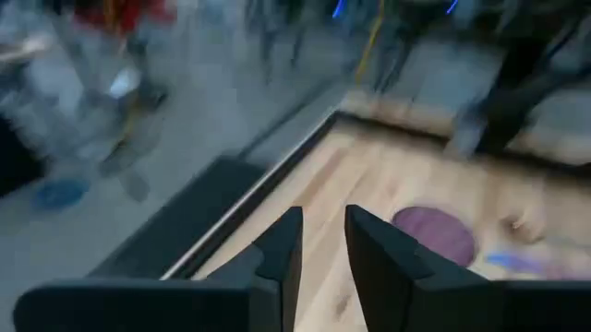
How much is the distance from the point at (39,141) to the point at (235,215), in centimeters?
265.4 cm
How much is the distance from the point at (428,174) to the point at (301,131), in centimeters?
162.1 cm
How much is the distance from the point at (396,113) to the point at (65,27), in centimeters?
320.2 cm
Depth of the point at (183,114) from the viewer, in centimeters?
I'd say 251.9 cm.
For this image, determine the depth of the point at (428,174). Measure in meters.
Its depth is about 0.607 m.
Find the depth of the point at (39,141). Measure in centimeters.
The camera is 233.7 cm from the point at (39,141).
